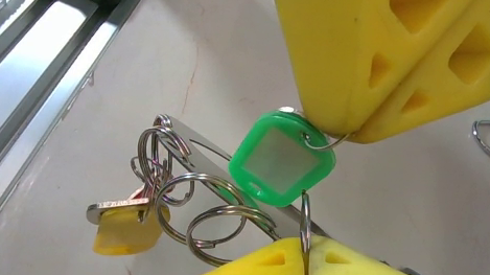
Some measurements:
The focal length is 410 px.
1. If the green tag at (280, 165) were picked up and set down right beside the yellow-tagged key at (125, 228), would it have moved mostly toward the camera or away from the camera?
away from the camera
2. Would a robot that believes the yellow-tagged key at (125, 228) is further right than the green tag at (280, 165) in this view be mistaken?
yes
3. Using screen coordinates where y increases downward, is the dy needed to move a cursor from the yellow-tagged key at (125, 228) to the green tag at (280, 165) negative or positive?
negative
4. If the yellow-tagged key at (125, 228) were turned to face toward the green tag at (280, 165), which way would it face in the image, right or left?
right
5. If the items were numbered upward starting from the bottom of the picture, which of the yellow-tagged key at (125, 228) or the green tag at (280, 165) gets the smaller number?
the yellow-tagged key
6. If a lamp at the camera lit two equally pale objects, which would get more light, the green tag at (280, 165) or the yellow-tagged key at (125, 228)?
the green tag
